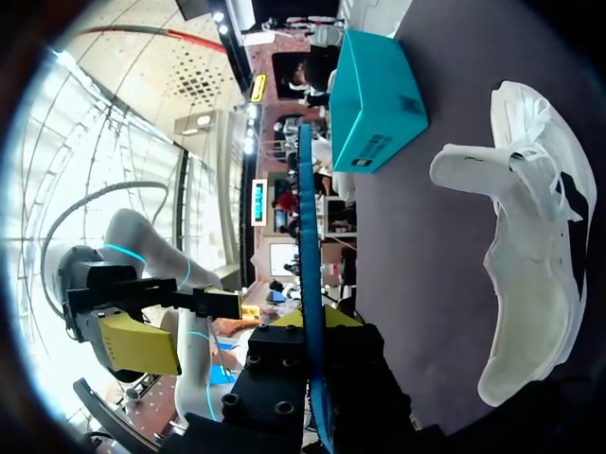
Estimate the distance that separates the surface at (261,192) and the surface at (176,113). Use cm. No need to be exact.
409
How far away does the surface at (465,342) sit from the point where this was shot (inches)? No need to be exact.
8
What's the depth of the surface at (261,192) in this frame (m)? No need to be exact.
6.38
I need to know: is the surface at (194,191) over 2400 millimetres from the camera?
Yes
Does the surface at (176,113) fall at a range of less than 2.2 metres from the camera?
No
